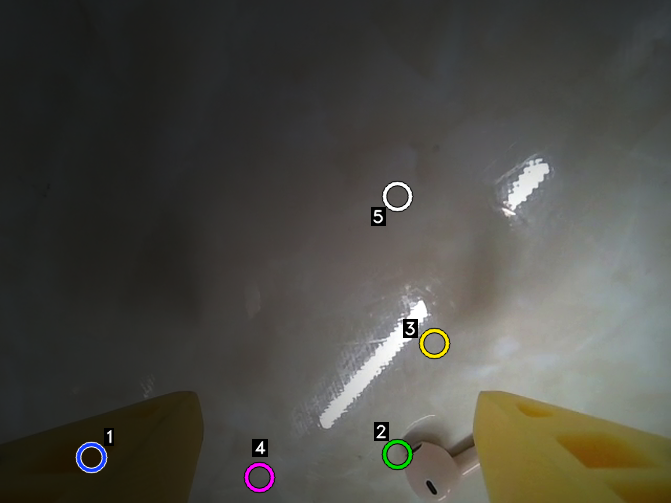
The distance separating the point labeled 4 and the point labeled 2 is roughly five centimetres.
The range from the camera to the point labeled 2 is thirteen centimetres.
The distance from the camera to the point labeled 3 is eleven centimetres.
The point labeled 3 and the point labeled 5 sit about four centimetres from each other.
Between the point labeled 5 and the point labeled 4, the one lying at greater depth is the point labeled 4.
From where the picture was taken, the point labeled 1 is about seven centimetres away.
